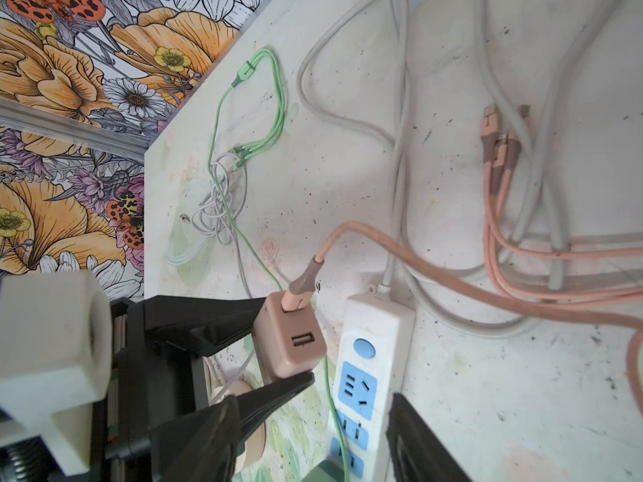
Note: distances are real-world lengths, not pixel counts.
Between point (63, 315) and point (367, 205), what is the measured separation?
0.735 ft

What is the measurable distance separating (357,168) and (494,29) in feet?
0.431

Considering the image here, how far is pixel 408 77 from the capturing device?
23.8 cm

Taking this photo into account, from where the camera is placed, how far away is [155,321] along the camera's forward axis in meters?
0.143

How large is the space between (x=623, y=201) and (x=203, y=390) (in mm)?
269

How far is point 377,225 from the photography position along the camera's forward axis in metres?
0.250

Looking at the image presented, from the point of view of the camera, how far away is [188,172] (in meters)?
0.540

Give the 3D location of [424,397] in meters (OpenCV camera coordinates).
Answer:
(0.081, 0.117, 0.211)

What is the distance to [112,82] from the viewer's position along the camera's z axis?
0.563 meters

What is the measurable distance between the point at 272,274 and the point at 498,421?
10.12 inches

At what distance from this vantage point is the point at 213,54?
0.516m

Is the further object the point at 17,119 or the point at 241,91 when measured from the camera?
the point at 17,119

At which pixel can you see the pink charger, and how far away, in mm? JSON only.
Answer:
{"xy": [289, 338], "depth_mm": 136}

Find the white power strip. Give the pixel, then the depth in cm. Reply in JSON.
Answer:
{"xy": [369, 354], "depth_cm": 21.2}

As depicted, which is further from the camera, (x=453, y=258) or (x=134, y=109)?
(x=134, y=109)

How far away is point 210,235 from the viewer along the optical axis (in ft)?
1.520

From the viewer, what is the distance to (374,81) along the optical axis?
0.861 ft

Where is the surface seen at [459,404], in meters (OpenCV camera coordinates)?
(0.100, 0.112, 0.195)

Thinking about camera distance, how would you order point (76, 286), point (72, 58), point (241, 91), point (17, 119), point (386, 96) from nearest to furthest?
point (76, 286), point (386, 96), point (241, 91), point (72, 58), point (17, 119)
